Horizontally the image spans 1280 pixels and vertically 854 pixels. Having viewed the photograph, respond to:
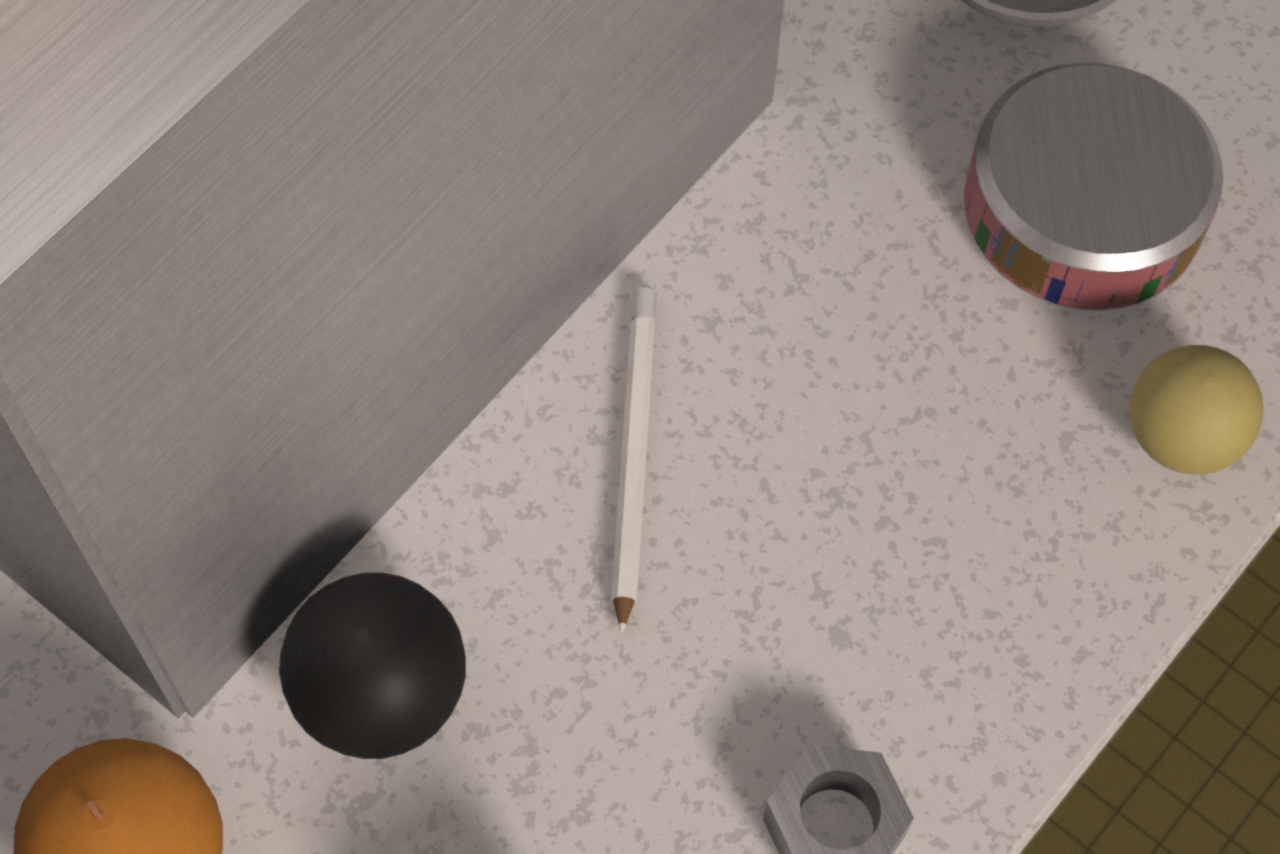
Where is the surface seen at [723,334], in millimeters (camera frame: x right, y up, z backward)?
(29, 32, -735)

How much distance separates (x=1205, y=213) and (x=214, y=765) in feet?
1.227

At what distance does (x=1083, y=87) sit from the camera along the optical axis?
0.740 m

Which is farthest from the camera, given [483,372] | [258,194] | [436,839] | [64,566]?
[483,372]

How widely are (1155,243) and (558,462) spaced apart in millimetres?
213

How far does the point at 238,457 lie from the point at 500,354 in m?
0.139

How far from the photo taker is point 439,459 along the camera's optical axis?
0.713 metres

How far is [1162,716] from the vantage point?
1357mm

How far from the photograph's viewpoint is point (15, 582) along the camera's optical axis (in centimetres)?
69.1

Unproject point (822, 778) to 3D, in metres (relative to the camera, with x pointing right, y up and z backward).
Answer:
(0.056, -0.108, -0.651)

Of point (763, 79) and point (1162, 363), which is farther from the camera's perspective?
point (763, 79)

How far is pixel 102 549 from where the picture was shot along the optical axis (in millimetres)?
551

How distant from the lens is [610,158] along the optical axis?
2.231ft

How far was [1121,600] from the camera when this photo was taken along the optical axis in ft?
2.275

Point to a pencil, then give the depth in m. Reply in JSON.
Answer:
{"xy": [633, 454], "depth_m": 0.706}

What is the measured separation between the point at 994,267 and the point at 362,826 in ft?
0.947

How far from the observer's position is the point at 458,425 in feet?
2.333

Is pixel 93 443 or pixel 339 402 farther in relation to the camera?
pixel 339 402
